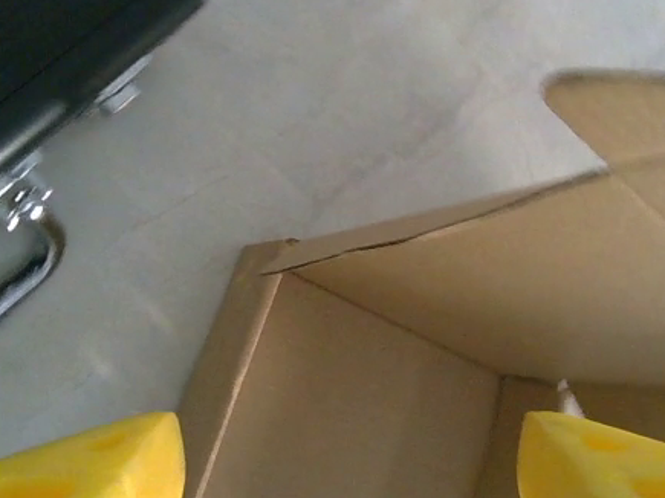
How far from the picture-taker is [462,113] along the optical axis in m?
0.365

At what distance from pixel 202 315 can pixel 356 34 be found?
17.1 centimetres

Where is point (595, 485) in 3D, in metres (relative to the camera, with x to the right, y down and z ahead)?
(0.030, 0.027, 0.069)

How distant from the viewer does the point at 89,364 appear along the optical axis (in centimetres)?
24.6

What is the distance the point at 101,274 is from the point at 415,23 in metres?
0.225

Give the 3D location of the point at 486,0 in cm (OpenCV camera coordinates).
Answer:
(10.1, -16.2, 38.1)

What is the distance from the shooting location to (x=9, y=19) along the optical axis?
0.173m

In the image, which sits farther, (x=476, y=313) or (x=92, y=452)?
(x=476, y=313)

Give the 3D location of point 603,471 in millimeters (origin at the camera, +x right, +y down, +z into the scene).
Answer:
(32, 26, 71)

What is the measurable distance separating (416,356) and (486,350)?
39 mm

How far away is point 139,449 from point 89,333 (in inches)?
7.22

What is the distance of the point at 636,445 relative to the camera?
7.7 centimetres

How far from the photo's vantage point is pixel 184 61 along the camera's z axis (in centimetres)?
26.9

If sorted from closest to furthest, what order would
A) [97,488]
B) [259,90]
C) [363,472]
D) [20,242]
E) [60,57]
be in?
[97,488], [60,57], [20,242], [259,90], [363,472]

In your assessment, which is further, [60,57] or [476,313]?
[476,313]

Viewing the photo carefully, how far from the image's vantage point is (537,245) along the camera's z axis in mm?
181

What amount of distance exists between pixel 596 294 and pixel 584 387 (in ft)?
0.468

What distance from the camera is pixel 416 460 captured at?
0.338 metres

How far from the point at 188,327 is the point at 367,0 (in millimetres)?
201

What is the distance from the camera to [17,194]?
0.205 metres

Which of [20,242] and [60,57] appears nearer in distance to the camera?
[60,57]

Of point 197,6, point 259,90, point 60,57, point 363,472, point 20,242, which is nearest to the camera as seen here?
point 60,57

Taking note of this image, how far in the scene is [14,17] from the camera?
0.568ft
